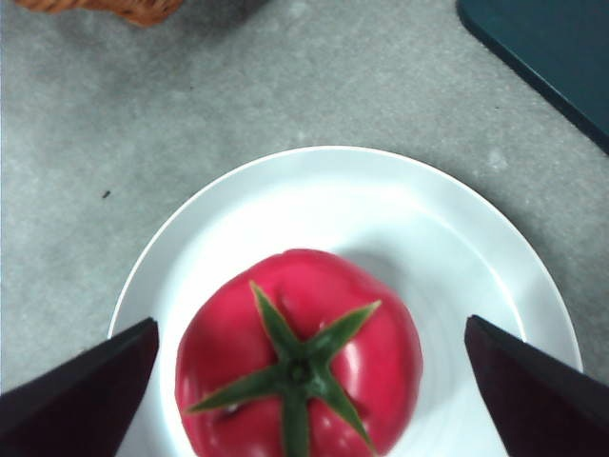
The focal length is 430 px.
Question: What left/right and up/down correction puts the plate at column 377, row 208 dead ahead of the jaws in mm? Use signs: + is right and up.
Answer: (28, 12)

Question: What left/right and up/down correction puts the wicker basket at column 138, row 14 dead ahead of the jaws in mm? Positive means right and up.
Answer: (-90, 94)

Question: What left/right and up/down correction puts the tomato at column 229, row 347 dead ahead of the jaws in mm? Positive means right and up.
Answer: (-25, -6)

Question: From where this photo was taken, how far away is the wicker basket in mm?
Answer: 221

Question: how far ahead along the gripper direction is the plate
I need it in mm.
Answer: 74

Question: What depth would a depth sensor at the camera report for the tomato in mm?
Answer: 125

